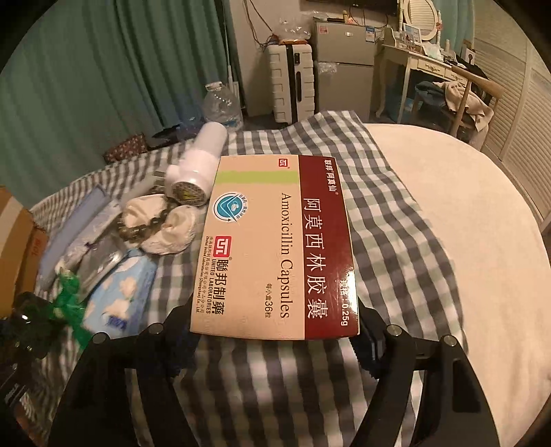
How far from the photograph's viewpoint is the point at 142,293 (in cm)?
13.0

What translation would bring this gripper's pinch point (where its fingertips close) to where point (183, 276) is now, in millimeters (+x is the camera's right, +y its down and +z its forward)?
(-69, -3, 15)

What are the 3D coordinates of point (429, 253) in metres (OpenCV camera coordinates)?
(0.112, 0.017, 0.124)

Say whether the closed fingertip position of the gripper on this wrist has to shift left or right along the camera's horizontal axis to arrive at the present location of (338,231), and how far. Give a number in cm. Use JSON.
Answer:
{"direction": "right", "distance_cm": 2.9}

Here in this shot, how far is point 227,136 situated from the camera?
0.232 m

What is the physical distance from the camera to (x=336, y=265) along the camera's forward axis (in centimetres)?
9.0

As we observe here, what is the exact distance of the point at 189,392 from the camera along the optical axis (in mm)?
95

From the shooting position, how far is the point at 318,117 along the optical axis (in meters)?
0.226

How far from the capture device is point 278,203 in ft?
0.347

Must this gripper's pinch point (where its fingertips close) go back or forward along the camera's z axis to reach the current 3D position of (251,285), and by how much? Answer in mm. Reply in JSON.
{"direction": "back", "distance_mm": 43}

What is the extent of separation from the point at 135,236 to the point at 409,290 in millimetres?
216

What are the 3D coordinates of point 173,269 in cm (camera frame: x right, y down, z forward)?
(-7.8, 3.0, 14.8)

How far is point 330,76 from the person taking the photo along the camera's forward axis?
1.021 meters

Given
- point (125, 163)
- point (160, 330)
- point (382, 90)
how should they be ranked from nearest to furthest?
1. point (160, 330)
2. point (125, 163)
3. point (382, 90)

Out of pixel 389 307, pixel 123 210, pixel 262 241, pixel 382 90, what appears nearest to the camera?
pixel 262 241

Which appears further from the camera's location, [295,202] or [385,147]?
[385,147]

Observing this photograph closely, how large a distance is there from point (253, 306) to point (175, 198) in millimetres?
132

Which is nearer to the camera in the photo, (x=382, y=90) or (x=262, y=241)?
(x=262, y=241)

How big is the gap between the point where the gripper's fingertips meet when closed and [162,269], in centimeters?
9.2

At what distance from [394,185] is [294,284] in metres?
0.146

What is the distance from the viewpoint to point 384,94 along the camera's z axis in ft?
4.252

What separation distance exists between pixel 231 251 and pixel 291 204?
0.037 metres

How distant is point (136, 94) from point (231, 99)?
0.967 m

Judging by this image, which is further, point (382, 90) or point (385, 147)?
point (382, 90)

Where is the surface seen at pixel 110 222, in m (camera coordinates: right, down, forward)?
(-0.165, -0.008, 0.165)

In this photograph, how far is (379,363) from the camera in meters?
0.061

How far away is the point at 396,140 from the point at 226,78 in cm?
166.0
